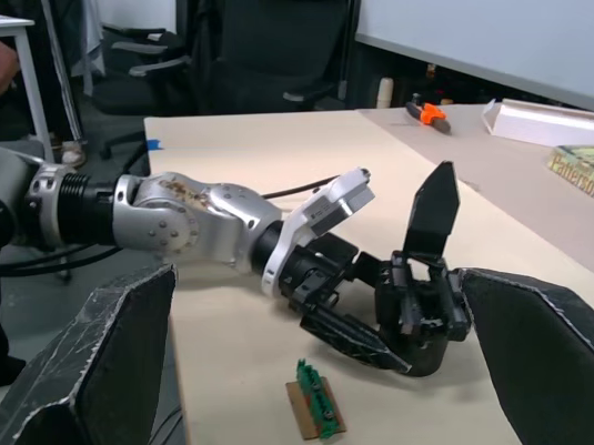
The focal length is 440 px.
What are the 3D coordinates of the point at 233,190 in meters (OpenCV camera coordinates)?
(-0.050, -0.025, 0.349)

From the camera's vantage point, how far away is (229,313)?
323 mm

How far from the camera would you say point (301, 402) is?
0.262m

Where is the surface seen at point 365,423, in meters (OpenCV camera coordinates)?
(0.040, 0.117, 0.252)

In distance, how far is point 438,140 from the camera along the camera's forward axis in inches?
28.36

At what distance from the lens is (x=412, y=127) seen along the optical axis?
2.530 ft

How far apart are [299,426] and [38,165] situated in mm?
262

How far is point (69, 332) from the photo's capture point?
0.217 ft

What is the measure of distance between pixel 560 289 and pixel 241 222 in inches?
10.60

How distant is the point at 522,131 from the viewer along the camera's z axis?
734 mm

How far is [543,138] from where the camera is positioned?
28.43 inches

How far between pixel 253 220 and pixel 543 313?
267mm

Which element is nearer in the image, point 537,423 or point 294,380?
point 537,423

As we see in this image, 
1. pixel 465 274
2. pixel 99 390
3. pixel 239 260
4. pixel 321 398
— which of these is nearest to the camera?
pixel 99 390

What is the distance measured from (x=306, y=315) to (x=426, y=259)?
3.43 inches

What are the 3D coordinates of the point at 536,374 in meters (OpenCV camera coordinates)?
(0.042, 0.027, 0.077)

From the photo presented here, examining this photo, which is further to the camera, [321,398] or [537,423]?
[321,398]

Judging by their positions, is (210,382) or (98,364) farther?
(210,382)

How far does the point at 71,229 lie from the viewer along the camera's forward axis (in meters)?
0.318

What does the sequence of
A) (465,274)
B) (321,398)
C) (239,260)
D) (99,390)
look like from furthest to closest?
(239,260) > (321,398) > (465,274) > (99,390)

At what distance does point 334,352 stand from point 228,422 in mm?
86

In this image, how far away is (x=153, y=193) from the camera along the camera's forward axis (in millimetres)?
317

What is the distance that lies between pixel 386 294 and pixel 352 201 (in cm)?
6.7
